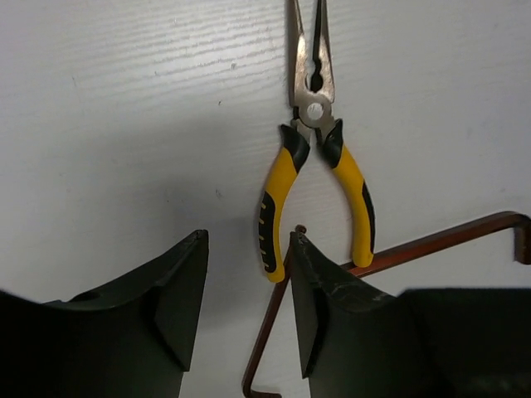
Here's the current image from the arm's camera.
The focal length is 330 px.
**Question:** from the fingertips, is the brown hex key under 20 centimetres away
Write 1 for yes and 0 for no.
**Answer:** 1

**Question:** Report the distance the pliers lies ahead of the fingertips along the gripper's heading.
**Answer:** 7.7 centimetres forward.

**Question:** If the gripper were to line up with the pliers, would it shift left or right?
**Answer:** The answer is right.

